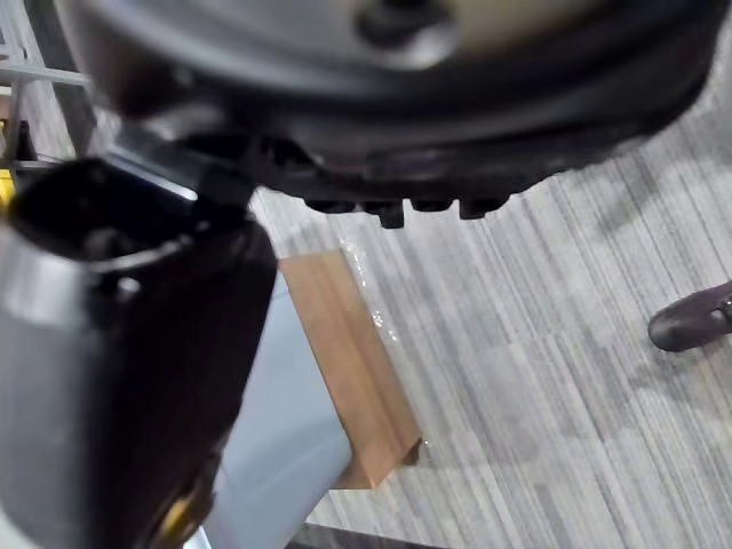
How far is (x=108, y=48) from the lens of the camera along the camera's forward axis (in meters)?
0.042

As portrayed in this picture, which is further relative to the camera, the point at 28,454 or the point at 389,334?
the point at 389,334

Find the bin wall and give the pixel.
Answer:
[279,456]

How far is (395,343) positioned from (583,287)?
1.464ft

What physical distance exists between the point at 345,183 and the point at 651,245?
2.094 feet

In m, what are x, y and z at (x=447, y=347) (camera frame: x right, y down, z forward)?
(0.170, 0.148, 0.793)

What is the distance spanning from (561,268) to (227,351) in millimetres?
658

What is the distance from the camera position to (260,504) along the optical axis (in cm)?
57.4

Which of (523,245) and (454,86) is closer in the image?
(454,86)

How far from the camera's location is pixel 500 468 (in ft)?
2.629

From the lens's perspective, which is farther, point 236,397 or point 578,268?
point 578,268

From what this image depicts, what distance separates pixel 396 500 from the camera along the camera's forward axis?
1.052 meters

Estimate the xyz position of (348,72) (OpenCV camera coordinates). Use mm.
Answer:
(-3, -26, 42)

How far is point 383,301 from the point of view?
86.6cm

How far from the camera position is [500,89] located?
0.142 feet

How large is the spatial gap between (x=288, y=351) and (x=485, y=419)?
0.467 meters

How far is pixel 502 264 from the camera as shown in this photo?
2.190 feet

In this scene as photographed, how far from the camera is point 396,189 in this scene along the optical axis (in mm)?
70
